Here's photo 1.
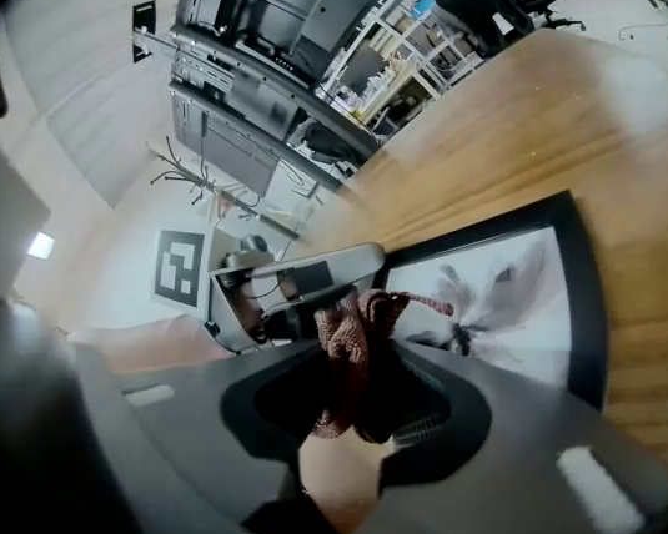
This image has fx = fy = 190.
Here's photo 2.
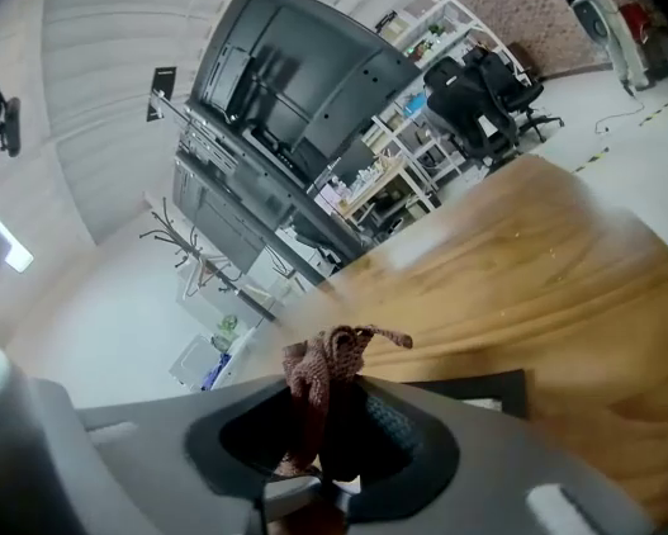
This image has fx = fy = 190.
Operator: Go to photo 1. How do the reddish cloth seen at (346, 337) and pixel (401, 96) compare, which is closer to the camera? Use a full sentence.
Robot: In the depth comparison of the reddish cloth seen at (346, 337) and pixel (401, 96), the closer one is the reddish cloth seen at (346, 337).
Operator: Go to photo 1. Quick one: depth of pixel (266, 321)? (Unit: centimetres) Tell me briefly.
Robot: Pixel (266, 321) is at a depth of 14.0 centimeters.
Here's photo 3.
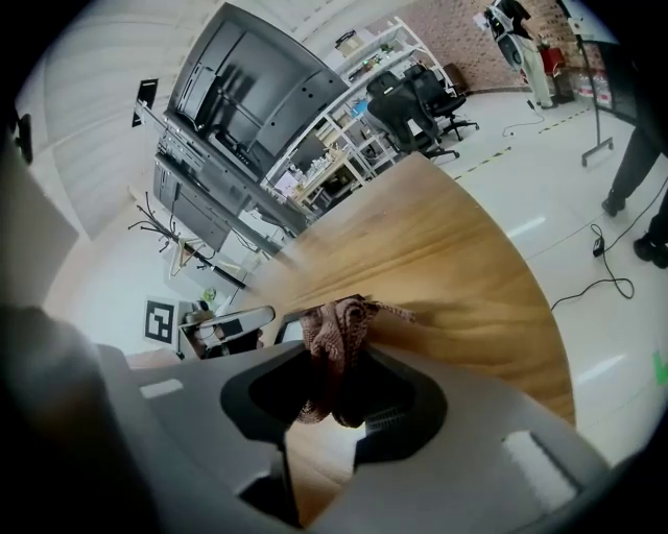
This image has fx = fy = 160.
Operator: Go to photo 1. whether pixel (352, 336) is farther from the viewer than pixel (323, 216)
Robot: no
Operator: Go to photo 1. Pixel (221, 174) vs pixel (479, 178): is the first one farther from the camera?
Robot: yes
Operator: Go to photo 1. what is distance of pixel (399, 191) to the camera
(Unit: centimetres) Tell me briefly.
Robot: Along the camera's viewing axis, pixel (399, 191) is 24.0 centimeters out.
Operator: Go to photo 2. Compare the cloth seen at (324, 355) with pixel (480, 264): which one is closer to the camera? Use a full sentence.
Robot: The cloth seen at (324, 355) and pixel (480, 264) differ in depth, and the closer of them is the cloth seen at (324, 355).
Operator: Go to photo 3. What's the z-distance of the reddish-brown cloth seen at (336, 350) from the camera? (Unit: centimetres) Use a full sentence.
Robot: Along the camera's viewing axis, the reddish-brown cloth seen at (336, 350) is 8.8 centimeters out.
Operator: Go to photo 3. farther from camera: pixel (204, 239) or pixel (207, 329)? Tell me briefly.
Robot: For pixel (204, 239) versus pixel (207, 329), the deeper object is pixel (204, 239).
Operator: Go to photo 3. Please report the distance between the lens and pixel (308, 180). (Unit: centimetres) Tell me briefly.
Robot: The distance from the camera to pixel (308, 180) is 230.8 centimeters.
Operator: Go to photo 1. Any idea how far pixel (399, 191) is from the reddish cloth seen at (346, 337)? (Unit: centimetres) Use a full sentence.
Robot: In the real scene, pixel (399, 191) and the reddish cloth seen at (346, 337) are separated by 22.0 centimeters, point to point.
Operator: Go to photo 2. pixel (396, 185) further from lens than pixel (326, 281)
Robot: yes
